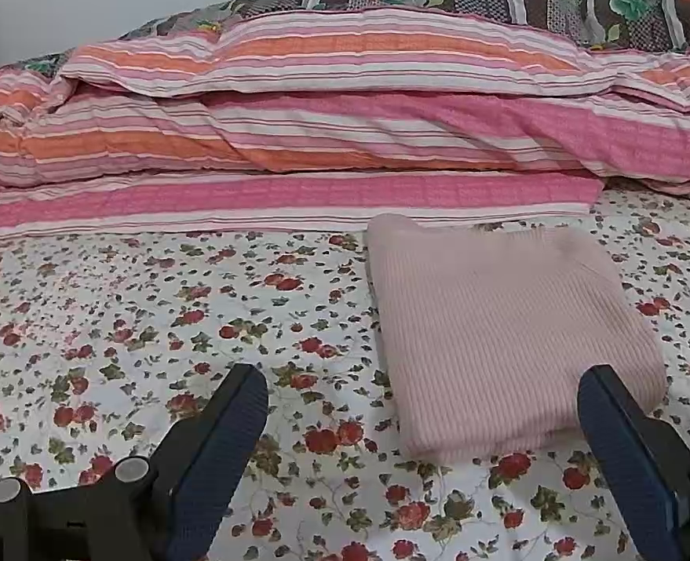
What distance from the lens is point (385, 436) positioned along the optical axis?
32.9cm

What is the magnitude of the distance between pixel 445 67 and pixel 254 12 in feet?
0.98

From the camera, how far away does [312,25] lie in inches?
22.61

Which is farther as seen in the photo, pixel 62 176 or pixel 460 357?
pixel 62 176

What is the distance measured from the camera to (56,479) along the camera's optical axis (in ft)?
1.00

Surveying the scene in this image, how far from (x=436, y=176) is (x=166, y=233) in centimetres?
35.4

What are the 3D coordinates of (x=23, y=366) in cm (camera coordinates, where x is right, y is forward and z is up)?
(-32.1, 39.5, -8.8)

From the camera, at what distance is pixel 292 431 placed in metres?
0.34

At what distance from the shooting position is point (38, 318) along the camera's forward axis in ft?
1.48

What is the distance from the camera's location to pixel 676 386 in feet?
1.04

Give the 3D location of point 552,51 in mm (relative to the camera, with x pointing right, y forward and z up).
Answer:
(279, 567, 317)

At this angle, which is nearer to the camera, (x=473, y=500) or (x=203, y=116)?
(x=473, y=500)

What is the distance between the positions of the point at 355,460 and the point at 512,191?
411 millimetres

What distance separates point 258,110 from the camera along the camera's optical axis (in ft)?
1.90

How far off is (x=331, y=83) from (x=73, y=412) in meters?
0.45

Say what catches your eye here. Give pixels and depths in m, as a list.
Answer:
- flowered bedsheet (117, 365): 0.401 m
- folded pale pink knit garment (503, 326): 0.348 m

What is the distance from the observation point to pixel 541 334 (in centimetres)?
33.2

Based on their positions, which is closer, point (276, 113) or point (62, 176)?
point (276, 113)
